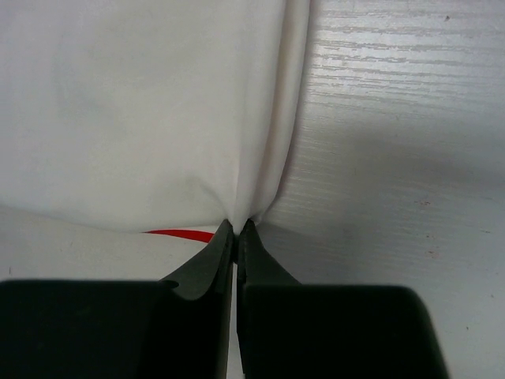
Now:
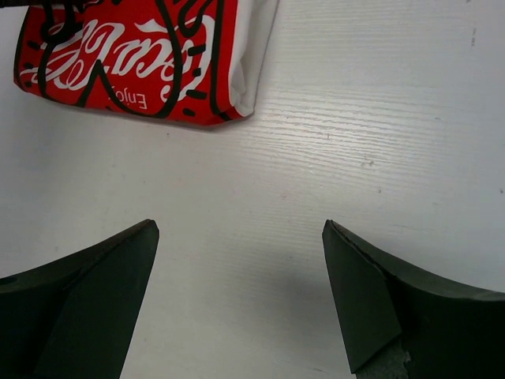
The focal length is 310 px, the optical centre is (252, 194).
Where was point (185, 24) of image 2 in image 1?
out of view
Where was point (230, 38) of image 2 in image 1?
out of view
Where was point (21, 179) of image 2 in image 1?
out of view
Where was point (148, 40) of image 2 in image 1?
out of view
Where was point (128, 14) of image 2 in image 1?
out of view
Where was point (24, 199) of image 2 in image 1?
out of view
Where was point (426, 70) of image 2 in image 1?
out of view
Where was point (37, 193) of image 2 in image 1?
out of view
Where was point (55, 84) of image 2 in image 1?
out of view
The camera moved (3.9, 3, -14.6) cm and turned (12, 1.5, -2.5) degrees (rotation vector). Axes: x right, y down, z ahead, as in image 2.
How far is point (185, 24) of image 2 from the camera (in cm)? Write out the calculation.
Match in image 1: out of view, so can't triangulate
Estimated depth ≈ 24.5 cm
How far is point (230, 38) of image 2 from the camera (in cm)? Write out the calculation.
Match in image 1: out of view, so can't triangulate
Estimated depth ≈ 23.0 cm
